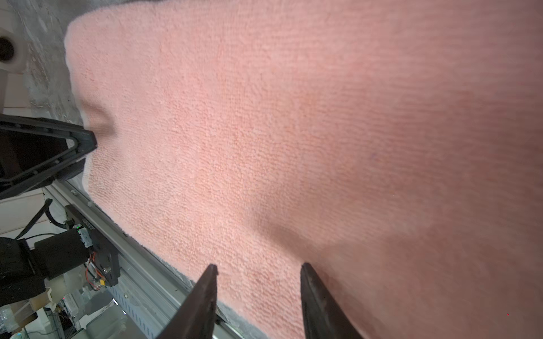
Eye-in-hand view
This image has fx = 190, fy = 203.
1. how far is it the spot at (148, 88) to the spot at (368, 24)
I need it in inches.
5.5 inches
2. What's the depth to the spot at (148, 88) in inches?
5.4 inches
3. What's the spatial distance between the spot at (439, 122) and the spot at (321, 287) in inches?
2.9 inches
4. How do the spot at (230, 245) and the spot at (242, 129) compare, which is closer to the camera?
the spot at (242, 129)
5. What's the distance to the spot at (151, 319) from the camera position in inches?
10.8 inches
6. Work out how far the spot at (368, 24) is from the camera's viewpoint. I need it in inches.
2.8 inches
